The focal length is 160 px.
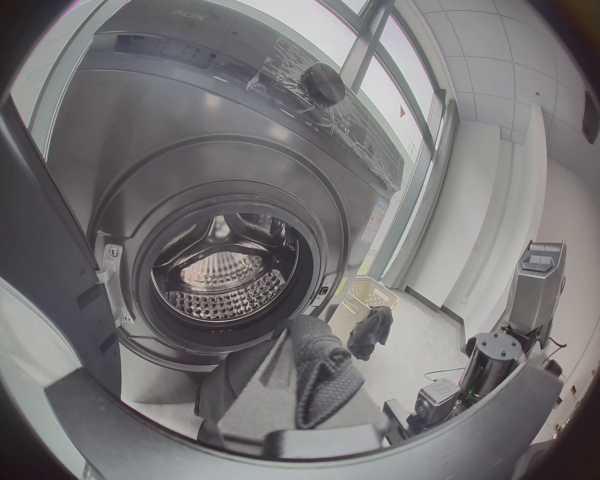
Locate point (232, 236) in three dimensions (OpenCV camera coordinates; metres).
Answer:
(-0.212, -0.013, 0.487)

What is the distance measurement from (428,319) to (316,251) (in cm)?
206.2

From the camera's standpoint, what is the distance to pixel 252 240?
1.790 feet

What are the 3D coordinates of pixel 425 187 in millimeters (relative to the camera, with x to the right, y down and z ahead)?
(1576, -660, 1674)

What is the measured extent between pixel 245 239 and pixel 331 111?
445mm

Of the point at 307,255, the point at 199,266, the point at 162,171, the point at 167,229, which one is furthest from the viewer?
the point at 199,266

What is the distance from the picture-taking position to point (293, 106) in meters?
0.157

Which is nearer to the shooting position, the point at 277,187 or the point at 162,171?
the point at 162,171

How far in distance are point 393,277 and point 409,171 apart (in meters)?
1.316

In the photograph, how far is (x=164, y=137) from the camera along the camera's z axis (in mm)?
111

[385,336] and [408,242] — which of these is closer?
[385,336]

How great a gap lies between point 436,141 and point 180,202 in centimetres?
268.7

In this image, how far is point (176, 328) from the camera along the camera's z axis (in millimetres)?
232

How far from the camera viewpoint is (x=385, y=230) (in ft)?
5.929

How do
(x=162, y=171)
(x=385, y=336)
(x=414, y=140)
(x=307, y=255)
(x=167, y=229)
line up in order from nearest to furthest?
(x=162, y=171), (x=167, y=229), (x=307, y=255), (x=385, y=336), (x=414, y=140)

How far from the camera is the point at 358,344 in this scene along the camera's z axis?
0.570m

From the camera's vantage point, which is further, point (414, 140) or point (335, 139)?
point (414, 140)

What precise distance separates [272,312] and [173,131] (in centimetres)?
39.3

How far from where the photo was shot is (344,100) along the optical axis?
0.188 meters

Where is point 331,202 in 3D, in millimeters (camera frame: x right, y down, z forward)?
(53, -62, 264)

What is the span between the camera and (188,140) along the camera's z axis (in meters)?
0.126

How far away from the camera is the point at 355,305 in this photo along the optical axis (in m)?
0.644

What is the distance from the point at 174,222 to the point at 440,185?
100.94 inches
